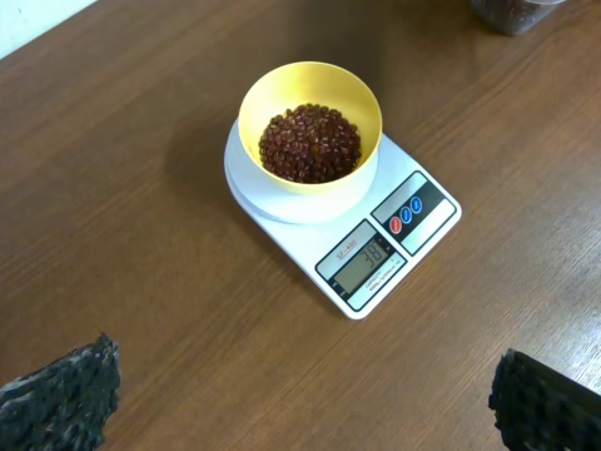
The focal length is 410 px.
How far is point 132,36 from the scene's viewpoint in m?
0.484

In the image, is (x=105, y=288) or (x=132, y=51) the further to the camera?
(x=132, y=51)

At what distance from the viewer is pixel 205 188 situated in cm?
41.5

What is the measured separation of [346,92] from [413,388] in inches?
10.62

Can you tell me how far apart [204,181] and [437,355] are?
27.9 centimetres

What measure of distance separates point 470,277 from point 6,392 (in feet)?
1.231

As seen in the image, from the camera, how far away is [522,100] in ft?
1.458

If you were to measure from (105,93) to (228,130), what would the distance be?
14.9 centimetres

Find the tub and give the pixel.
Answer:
[516, 13]

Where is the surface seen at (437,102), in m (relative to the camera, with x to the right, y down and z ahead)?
(0.152, -0.137, 0.445)

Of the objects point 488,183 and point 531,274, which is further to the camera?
point 488,183

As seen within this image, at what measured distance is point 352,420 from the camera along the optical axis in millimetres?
341

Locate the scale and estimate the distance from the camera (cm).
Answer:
(435, 204), 38.4 cm

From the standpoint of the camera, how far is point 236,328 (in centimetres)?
36.8

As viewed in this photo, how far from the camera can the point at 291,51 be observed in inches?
18.60

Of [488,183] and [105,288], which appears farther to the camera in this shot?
[488,183]

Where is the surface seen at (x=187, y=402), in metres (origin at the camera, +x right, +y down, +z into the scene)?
(-0.096, 0.151, 0.348)

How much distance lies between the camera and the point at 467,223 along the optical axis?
397 mm

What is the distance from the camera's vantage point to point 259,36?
0.480 meters
